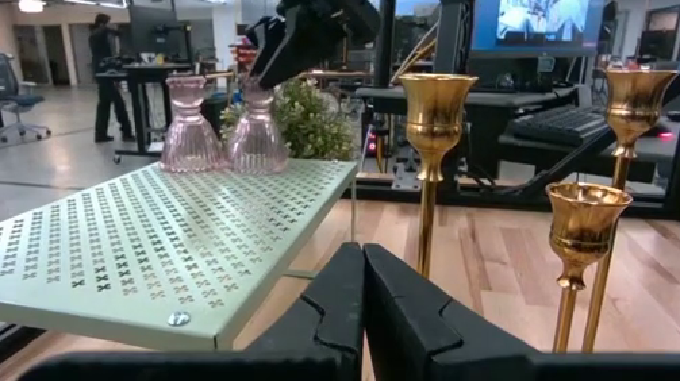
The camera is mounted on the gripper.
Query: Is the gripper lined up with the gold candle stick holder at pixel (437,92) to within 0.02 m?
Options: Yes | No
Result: No
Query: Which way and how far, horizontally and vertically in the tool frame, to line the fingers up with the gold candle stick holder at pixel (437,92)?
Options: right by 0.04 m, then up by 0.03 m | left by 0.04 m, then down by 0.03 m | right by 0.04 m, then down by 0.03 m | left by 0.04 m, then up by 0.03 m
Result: right by 0.04 m, then up by 0.03 m
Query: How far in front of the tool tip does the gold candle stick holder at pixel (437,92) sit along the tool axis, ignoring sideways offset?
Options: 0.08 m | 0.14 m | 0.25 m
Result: 0.08 m
